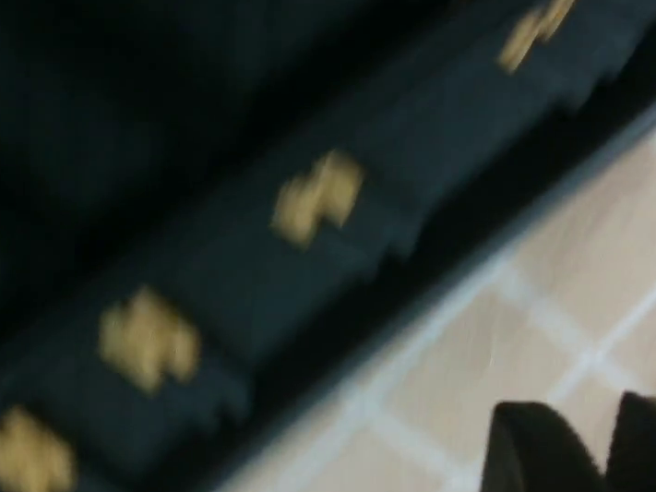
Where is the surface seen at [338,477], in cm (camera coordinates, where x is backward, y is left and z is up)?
(-23.3, -0.3, -6.5)

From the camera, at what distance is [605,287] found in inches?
8.80

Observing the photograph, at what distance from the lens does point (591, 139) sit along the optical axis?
0.19 metres

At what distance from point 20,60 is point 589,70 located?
0.392ft

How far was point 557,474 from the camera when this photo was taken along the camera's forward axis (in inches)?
3.92

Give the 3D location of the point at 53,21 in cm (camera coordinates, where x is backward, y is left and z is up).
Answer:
(-16.5, 5.5, 4.5)

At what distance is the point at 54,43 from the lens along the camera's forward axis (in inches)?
6.54

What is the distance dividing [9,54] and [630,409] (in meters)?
0.13

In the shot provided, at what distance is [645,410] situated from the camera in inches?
4.46

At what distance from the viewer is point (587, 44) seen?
0.18 meters

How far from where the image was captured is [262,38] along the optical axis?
0.17 m

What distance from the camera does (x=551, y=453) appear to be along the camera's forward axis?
0.10 meters

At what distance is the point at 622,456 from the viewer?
11.5 cm

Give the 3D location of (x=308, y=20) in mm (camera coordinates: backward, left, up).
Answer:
(-174, 4, 47)
